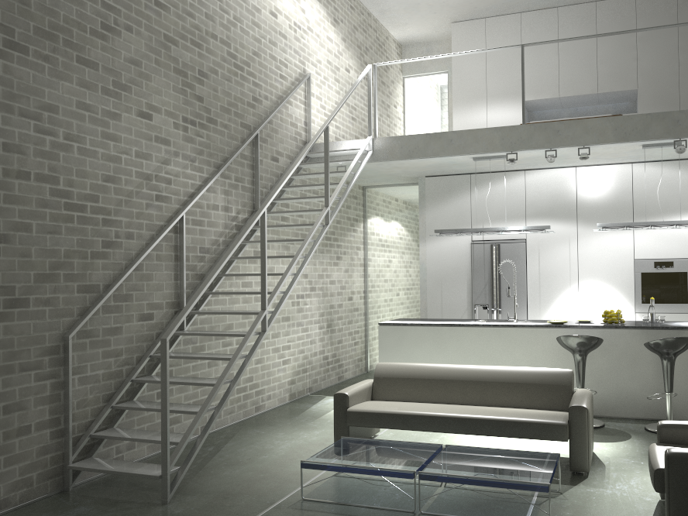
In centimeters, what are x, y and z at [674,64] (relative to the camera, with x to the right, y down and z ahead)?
(519, -303, 1078)

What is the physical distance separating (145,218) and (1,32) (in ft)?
6.12

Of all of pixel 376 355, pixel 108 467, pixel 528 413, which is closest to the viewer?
pixel 108 467

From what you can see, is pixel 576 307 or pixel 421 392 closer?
pixel 421 392

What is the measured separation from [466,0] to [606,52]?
2429mm

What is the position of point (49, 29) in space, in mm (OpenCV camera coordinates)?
(-2132, -1650, 4995)

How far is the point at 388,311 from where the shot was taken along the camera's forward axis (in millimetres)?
10889

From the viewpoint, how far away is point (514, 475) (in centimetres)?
434

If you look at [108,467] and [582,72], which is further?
[582,72]

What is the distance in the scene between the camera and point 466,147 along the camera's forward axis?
8311mm

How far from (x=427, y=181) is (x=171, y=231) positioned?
4739 mm

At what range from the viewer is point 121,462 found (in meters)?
5.01

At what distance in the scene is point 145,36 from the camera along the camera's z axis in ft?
19.7

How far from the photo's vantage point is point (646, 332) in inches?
282

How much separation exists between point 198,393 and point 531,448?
3.14m

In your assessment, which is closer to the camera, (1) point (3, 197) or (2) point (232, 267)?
(1) point (3, 197)

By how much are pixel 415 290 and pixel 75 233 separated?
641 cm

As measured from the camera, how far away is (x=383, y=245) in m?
10.9

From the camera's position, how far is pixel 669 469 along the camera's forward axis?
3786mm

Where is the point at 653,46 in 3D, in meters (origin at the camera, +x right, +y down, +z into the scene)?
(4.91, -3.35, 10.90)

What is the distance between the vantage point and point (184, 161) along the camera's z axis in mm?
6507

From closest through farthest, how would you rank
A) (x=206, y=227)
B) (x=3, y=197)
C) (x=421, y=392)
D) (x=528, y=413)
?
(x=3, y=197) < (x=528, y=413) < (x=421, y=392) < (x=206, y=227)

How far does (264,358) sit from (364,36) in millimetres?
6020
